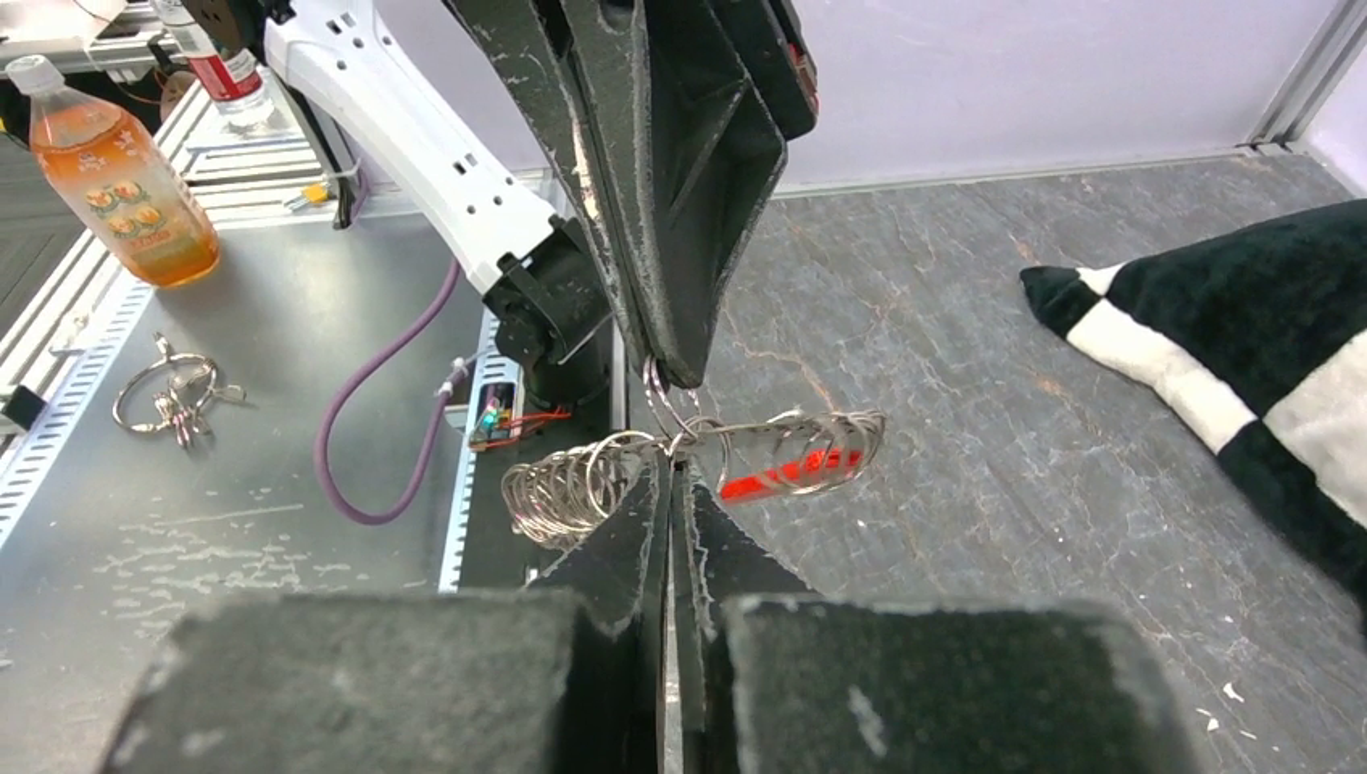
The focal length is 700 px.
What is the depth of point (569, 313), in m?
0.452
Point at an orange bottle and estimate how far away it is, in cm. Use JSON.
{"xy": [121, 178], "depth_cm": 58.9}
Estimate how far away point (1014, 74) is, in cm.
70.9
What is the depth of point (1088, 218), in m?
0.663
